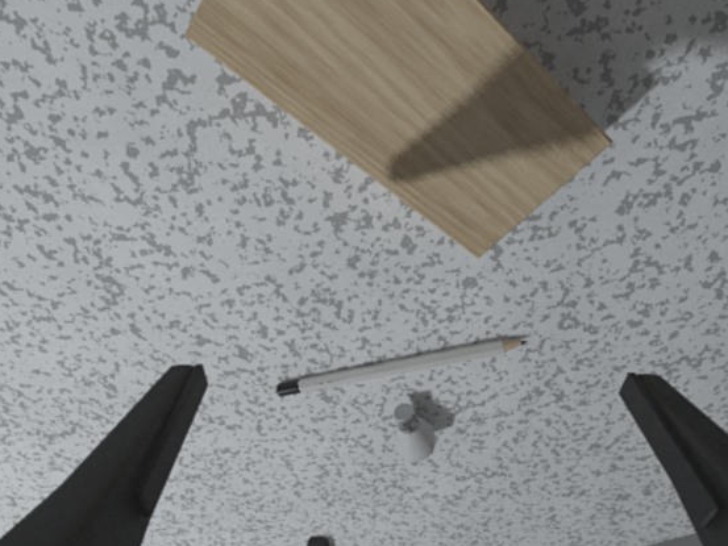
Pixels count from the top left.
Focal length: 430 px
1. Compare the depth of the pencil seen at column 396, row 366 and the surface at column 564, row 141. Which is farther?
The pencil seen at column 396, row 366 is deeper.
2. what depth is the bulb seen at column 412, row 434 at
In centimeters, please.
It's 23.5 cm away.
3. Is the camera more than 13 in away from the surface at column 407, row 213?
No.
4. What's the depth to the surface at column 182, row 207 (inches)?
I'd say 7.0 in.
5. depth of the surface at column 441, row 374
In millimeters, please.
Maybe 233 mm.
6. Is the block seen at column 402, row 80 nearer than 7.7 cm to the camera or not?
No.
